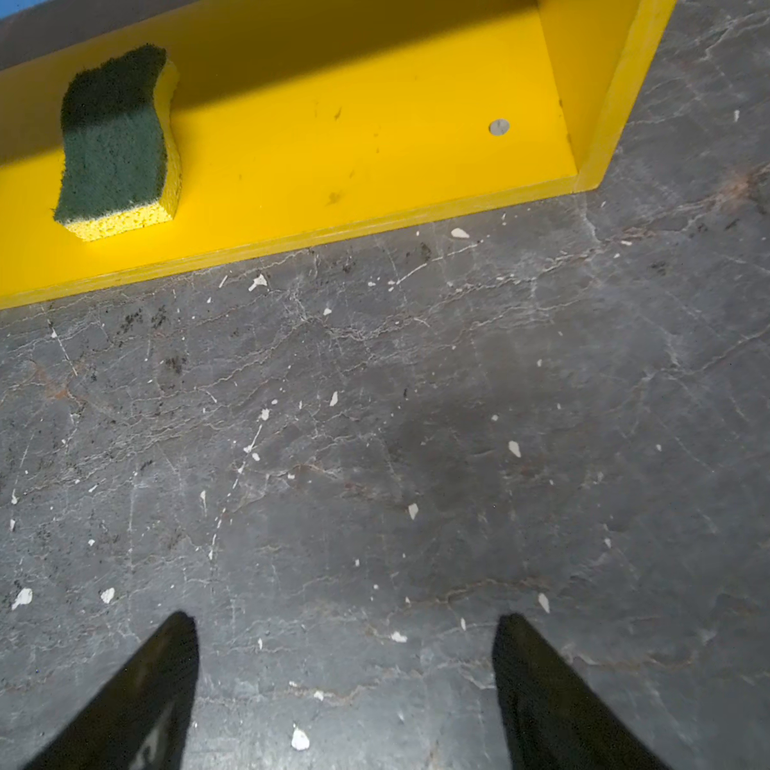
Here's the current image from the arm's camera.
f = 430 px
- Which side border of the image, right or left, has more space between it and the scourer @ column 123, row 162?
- Right
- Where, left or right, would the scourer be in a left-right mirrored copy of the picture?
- Right
